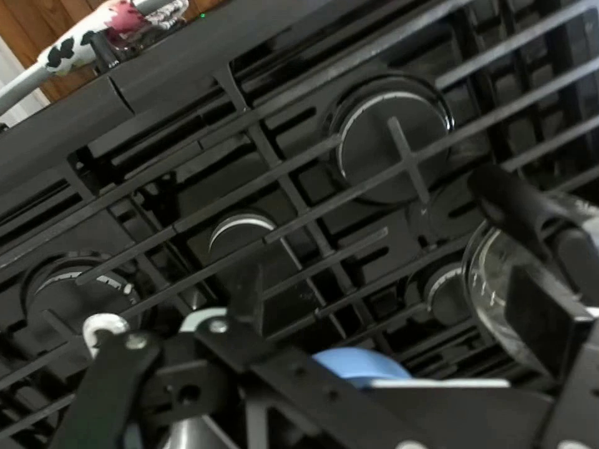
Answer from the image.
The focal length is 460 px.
Input: In this picture, how far from the camera is the surface at column 243, row 360? Report lengths in cm. Digits only.
Output: 9.7
Input: In this picture, how far from the camera is the surface at column 588, row 382? Report lengths in cm. Digits only.
Output: 8.7
Input: In this picture, how far from the camera is the surface at column 164, row 258? Report lengths in cm. Digits only.
Output: 43.3
